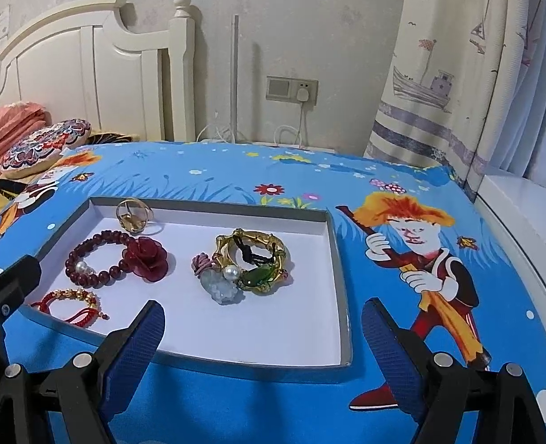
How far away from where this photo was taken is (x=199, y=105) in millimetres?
931

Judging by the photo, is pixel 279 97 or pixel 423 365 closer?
pixel 423 365

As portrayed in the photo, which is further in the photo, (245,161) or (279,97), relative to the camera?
(279,97)

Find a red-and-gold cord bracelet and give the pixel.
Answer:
(70, 302)

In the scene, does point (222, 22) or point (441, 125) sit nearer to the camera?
point (441, 125)

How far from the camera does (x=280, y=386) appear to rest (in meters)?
0.165

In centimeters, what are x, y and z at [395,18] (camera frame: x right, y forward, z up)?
(41.3, 66.2, 68.1)

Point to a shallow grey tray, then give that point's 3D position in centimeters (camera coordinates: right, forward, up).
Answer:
(340, 275), at (5.5, 21.5, -4.3)

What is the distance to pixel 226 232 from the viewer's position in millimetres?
290

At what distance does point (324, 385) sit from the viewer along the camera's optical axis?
16.6 centimetres

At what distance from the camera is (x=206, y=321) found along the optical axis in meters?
0.202

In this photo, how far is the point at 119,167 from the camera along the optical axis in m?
0.416

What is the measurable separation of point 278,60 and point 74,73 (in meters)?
0.875

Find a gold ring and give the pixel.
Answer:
(133, 215)

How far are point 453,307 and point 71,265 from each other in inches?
15.28

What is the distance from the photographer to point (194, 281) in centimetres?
23.5

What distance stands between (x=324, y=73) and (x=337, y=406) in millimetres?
925

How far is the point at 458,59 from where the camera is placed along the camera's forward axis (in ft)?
1.477

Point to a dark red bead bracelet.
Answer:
(97, 262)

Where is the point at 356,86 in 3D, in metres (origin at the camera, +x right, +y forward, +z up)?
(0.288, 0.830, 0.463)

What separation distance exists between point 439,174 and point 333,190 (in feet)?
0.852
